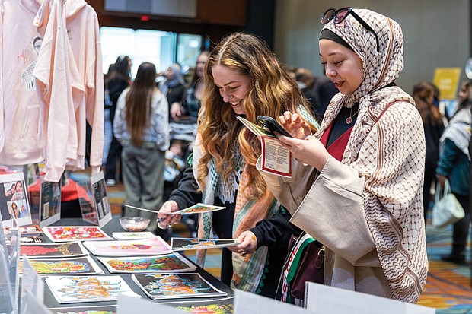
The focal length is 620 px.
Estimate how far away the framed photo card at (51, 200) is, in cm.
272.9
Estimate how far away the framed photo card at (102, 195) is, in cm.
275.8
